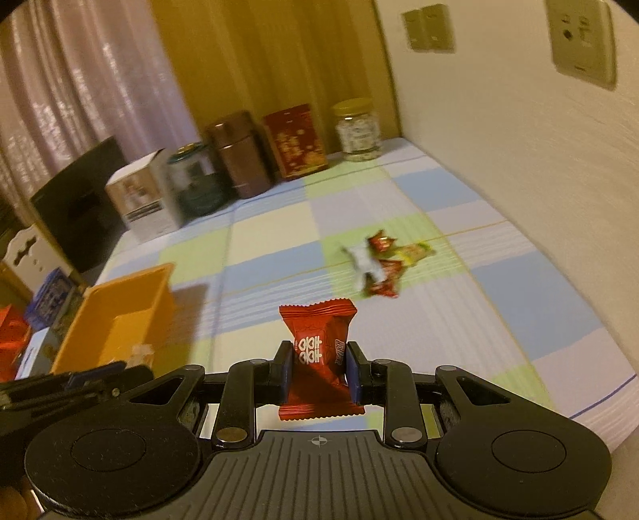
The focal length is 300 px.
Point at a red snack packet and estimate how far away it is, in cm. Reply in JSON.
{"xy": [318, 392], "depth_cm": 12.9}
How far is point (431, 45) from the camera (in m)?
0.390
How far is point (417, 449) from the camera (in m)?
0.053
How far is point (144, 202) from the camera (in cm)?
60.3
